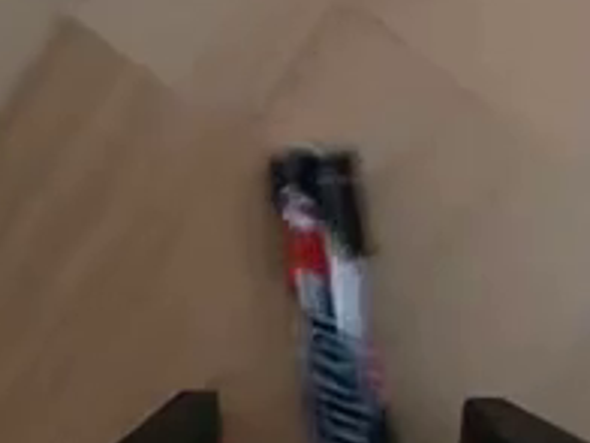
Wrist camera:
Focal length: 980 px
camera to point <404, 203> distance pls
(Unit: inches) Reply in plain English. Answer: Somewhere near 4.3 in.
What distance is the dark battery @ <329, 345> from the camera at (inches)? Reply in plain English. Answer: Estimated at 4.0 in.
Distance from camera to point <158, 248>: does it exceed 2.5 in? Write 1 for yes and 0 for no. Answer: 1
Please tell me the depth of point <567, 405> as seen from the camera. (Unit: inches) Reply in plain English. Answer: It's 4.3 in away.
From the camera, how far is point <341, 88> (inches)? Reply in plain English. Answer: I'd estimate 4.2 in.
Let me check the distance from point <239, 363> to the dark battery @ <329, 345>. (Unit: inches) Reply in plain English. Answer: Close to 0.4 in.
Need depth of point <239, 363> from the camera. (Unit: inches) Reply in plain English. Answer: Roughly 4.1 in.
